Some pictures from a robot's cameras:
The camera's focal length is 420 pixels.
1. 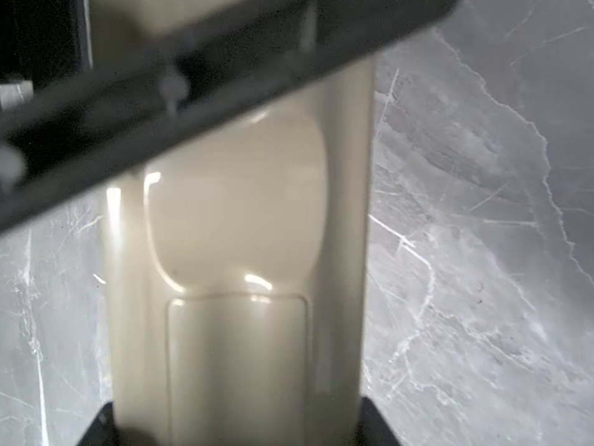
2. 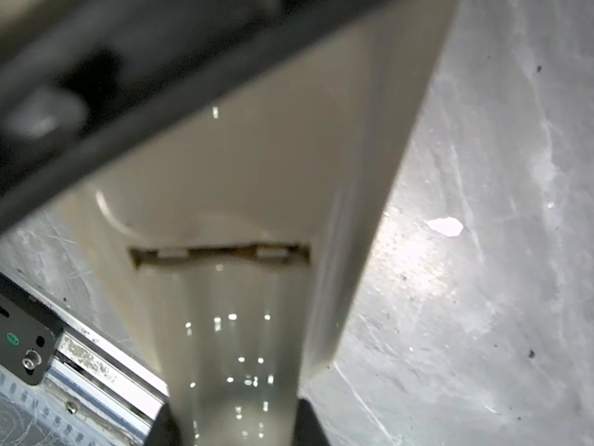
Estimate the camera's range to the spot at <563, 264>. around 0.196 metres
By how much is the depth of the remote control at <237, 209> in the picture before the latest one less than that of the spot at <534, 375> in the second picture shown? 0.157 metres
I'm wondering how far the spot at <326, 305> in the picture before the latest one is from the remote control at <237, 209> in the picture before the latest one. around 0.022 metres
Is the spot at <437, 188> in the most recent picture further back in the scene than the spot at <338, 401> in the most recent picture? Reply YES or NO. NO
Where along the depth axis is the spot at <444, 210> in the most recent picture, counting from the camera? around 0.193 metres
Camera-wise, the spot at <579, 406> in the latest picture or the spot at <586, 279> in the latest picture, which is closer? the spot at <586, 279> in the latest picture
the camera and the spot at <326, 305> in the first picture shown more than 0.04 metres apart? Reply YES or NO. YES
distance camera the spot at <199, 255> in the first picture around 0.068 metres
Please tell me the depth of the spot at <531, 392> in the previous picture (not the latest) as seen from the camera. around 0.278 metres
